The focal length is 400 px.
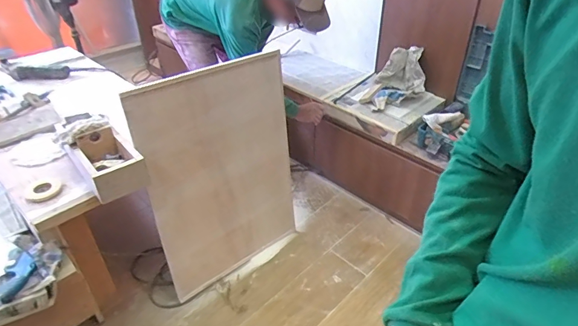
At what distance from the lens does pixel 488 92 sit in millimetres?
347

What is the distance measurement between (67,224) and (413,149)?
1.28 m

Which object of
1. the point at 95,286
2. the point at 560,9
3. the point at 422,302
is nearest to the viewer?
the point at 560,9

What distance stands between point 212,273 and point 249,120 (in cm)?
62.9

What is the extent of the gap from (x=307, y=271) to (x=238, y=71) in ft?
2.83

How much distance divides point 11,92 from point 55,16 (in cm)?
83.6

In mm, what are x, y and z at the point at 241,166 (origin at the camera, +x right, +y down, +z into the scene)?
(-179, 10, 1527)

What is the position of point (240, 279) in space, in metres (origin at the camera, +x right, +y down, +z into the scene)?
(-0.194, 0.471, 1.661)

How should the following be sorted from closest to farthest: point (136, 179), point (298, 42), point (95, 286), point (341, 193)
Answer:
point (136, 179)
point (95, 286)
point (341, 193)
point (298, 42)

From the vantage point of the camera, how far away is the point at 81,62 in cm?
200.3

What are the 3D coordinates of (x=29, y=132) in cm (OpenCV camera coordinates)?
(-91.6, -11.1, 146.2)

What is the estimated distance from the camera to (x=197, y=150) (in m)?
1.36

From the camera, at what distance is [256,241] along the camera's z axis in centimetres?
172.6

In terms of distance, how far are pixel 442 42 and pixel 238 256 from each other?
1.32 m

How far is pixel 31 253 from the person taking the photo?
47.34 inches

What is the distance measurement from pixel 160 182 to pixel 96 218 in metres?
0.52

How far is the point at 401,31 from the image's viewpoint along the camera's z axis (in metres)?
1.91

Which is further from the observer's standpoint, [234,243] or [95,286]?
[234,243]

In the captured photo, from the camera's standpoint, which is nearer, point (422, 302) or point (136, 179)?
point (422, 302)

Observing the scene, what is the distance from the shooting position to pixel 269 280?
5.395 ft

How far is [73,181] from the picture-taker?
1286mm

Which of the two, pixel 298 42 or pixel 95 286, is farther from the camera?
pixel 298 42

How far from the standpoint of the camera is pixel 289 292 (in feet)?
5.23
